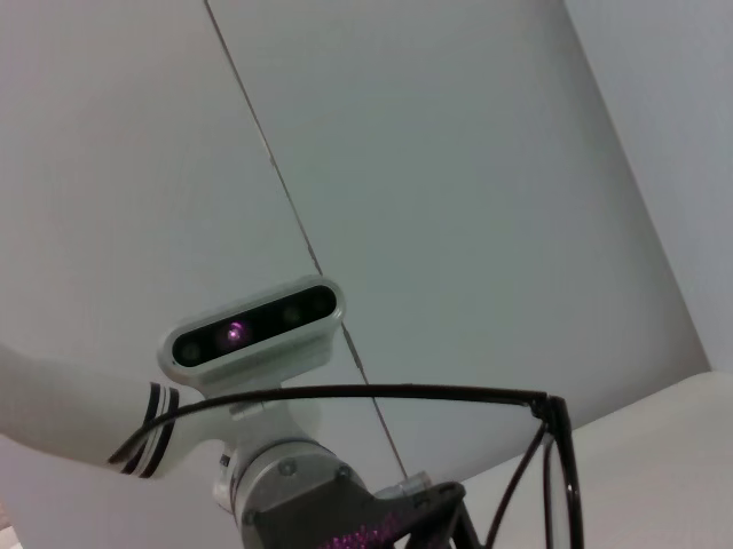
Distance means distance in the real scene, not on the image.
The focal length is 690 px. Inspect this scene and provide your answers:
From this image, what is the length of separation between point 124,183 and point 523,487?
518 mm

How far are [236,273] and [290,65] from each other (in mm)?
222

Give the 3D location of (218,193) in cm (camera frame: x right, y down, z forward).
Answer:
(-16.1, -8.5, 71.6)

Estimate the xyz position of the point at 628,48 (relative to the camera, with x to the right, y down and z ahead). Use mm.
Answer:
(265, -238, 730)

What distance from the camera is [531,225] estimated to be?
2.585 ft

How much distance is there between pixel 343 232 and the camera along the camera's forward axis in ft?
2.445

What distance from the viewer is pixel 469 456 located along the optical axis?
802 millimetres

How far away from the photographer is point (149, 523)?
2.453 ft

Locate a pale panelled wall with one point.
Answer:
(459, 170)

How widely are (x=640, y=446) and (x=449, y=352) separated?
0.219 meters

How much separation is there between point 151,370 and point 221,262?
5.27 inches

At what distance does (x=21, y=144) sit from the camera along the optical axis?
67.6cm

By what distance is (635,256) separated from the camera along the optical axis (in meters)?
0.817

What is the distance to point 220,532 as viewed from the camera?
2.499 feet

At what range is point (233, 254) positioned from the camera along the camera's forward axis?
28.60 inches
